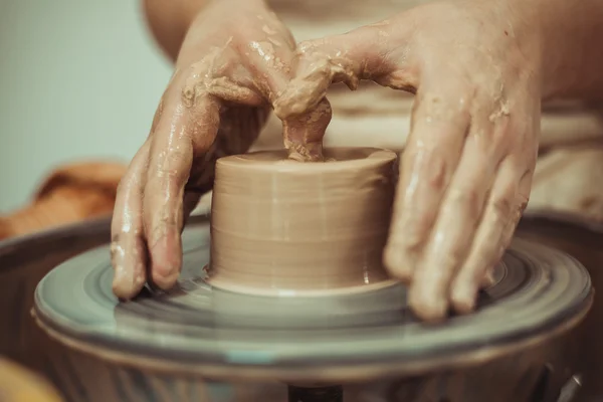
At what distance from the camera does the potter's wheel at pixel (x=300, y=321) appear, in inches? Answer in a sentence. Relative to the camera, the potter's wheel at pixel (x=300, y=321) sits at a depth of 21.0 in.
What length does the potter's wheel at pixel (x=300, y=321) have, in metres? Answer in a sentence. Measured end to end, the potter's wheel at pixel (x=300, y=321) is approximately 0.290 m.
